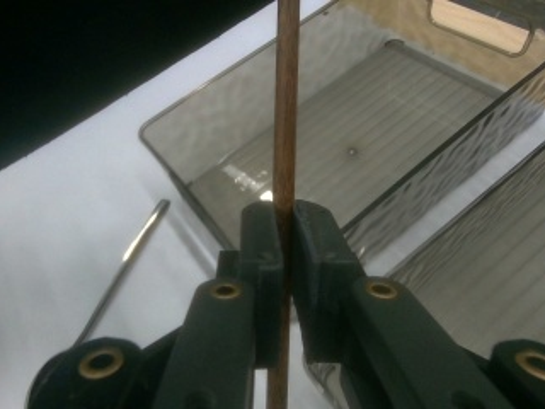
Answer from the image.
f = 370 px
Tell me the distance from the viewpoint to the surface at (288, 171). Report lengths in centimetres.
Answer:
~9.7 centimetres.
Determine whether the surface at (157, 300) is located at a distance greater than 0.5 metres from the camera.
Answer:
No.
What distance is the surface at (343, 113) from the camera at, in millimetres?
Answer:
~328 millimetres.
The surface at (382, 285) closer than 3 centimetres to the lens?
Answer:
No.
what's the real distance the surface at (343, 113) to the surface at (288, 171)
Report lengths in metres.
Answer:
~0.249 metres.
